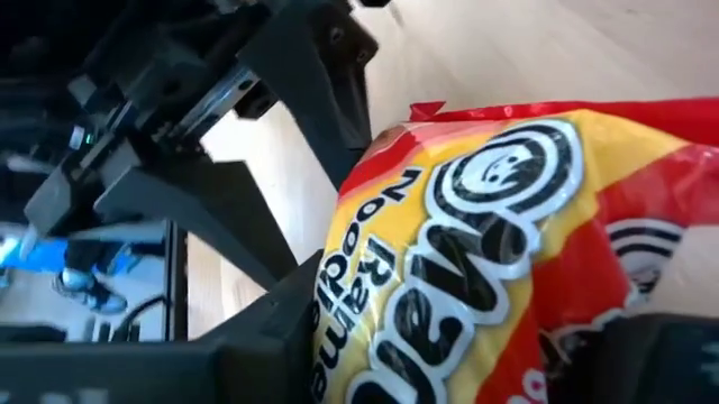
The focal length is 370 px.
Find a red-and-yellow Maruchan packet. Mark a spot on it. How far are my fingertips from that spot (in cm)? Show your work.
Where the fingertips would meet: at (393, 265), depth ≈ 10.9 cm
Red-and-yellow Maruchan packet: at (492, 248), depth ≈ 6.1 cm
Forward = object depth - fingertip depth = 6.1 - 10.9 = -4.8 cm
Right of the fingertips ≈ 1.2 cm
Down from the fingertips ≈ -1.1 cm
Total distance = sqrt(forward^2 + right^2 + down^2) = sqrt((-4.8)^2 + 1.2^2 + (-1.1)^2) = 5.1 cm
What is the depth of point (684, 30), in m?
0.104
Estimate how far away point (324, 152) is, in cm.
10.8
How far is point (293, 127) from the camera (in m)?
0.231
